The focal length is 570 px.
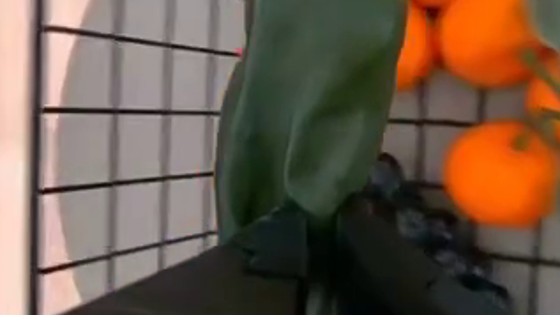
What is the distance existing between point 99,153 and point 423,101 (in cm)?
19.4

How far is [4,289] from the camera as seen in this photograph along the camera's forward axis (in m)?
0.382

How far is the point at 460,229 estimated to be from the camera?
9.75 inches

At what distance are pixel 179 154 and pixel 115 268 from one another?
82 mm

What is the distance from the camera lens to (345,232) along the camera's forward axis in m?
0.089

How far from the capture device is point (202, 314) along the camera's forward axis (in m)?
0.052

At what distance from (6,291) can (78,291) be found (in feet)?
0.219

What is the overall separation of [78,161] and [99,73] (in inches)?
2.22

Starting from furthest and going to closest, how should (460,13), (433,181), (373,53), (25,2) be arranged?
(25,2), (433,181), (460,13), (373,53)

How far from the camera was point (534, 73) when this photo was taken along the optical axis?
0.212m

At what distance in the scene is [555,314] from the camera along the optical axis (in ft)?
0.790

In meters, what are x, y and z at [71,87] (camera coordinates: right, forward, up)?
(-0.130, 0.348, 0.044)

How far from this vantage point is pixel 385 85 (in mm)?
104

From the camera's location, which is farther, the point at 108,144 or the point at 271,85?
the point at 108,144

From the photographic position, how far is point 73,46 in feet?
1.133

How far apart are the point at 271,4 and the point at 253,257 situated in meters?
0.052

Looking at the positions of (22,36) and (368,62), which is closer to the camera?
(368,62)

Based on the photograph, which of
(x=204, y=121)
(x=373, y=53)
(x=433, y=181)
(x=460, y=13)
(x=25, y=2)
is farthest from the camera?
(x=25, y=2)

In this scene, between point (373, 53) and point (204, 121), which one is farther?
point (204, 121)

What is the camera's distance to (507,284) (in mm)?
246

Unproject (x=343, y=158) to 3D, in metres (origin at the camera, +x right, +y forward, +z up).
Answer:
(0.011, 0.101, 0.000)

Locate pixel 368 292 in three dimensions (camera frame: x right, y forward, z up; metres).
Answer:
(0.012, 0.076, -0.018)

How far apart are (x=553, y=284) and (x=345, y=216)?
0.596 feet
